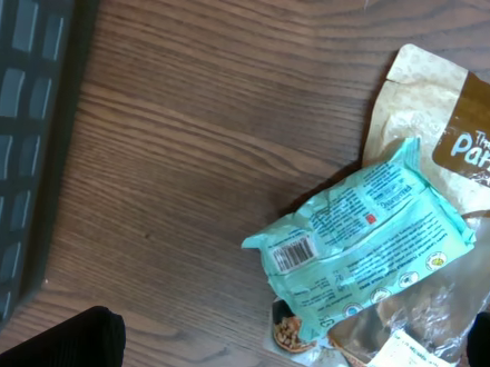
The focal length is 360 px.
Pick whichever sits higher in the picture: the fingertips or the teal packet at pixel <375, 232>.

In the picture, the teal packet at pixel <375, 232> appears higher than the fingertips.

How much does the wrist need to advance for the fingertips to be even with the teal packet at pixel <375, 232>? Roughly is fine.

0.11 metres forward.

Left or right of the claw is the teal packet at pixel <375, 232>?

That's right.

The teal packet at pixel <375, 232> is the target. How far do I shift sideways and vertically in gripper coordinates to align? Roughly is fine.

Move the gripper 0.05 metres right and 0.04 metres down.

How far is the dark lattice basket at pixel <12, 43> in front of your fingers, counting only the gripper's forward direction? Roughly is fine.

Estimated 0.13 metres.

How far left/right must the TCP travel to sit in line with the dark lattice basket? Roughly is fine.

Something like 0.14 metres left.

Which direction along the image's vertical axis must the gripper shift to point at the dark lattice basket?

In the picture, up.

